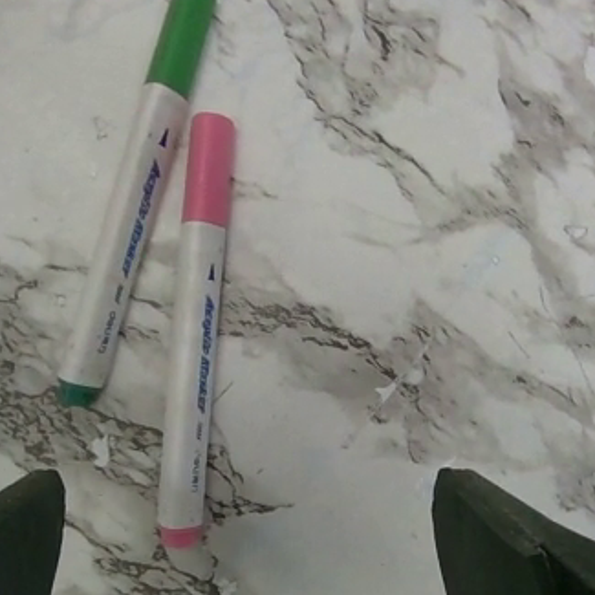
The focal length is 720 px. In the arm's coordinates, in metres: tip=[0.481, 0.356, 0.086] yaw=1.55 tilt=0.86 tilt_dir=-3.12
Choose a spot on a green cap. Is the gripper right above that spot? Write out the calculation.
Green cap: at (191, 6)
Where the gripper would land: (266, 451)
Gap right in the picture ≈ -0.020 m
Gap up in the picture ≈ 0.125 m
Picture right, in the arm's axes = (cos(yaw), sin(yaw)) = (cos(1.55), sin(1.55)) = (0.021, 1.000)
Picture up, in the arm's axes = (-sin(yaw), cos(yaw)) = (-1.000, 0.021)
Move = gap right × picture right + gap up × picture up = -0.020 × (0.021, 1.000) + 0.125 × (-1.000, 0.021) = (-0.125, -0.017) m
Target = tip + move = (0.481, 0.356) + (-0.125, -0.017) = (0.356, 0.339) m
Distance to move = √((-0.125)² + (-0.017)²) = 0.126 m
Lined up (within 0.02 m)? 0.126 ≥ 0.02, so no
